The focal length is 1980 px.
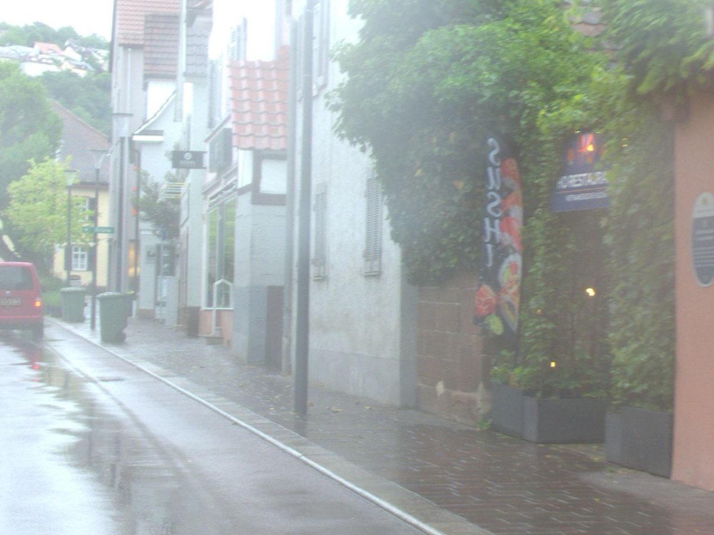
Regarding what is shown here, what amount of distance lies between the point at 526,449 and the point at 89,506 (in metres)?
5.18

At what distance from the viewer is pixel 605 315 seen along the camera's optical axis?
18364mm

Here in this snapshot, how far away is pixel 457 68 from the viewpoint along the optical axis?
17926mm

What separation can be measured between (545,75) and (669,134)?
3796 mm

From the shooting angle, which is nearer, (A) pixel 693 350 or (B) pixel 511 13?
(A) pixel 693 350

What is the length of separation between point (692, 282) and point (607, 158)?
2428mm

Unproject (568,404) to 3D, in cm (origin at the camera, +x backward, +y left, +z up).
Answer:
(-1688, -181, -117)

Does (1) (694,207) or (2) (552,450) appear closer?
(1) (694,207)

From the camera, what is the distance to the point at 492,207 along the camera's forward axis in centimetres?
1820

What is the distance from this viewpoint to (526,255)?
17.7m

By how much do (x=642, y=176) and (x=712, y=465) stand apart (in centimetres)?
227

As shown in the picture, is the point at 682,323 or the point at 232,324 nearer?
the point at 682,323

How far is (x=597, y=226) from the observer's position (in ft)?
55.0

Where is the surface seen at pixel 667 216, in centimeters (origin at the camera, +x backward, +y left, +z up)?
(-1437, -226, 36)

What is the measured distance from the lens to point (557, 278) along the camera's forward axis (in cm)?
1684

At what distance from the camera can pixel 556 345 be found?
17.3m

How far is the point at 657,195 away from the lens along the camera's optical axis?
14.3 meters

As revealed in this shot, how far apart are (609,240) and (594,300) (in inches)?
20.6

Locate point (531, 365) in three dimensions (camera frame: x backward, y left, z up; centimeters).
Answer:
(-1812, -159, -89)

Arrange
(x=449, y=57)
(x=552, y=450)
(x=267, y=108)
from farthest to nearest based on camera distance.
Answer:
1. (x=267, y=108)
2. (x=449, y=57)
3. (x=552, y=450)

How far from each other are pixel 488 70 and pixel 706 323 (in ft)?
16.3

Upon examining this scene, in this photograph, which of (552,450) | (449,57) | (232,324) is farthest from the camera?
(232,324)

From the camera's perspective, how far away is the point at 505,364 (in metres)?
18.3
